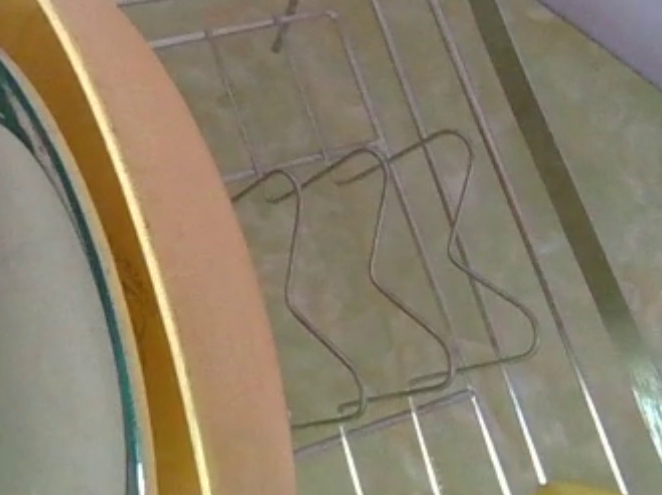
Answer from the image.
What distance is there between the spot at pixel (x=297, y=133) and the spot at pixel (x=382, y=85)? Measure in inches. about 2.0 inches
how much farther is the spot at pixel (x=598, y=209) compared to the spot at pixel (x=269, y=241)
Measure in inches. about 2.4 inches
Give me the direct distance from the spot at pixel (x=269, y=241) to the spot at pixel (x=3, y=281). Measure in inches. about 5.8 inches
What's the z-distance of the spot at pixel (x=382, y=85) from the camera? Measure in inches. about 14.5 inches
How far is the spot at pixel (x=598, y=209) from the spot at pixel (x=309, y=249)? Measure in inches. about 5.9 inches
